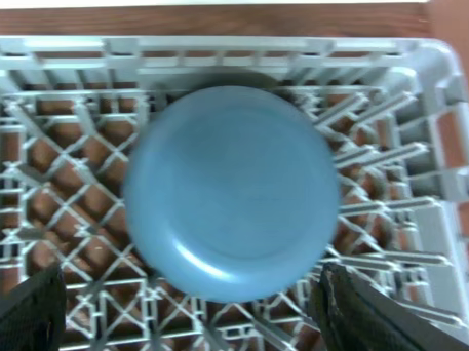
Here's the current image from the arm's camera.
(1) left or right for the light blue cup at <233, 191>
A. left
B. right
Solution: B
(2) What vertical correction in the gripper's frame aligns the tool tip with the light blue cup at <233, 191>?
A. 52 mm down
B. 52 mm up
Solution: A
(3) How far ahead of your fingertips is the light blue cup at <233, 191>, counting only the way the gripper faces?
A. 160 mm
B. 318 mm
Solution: A
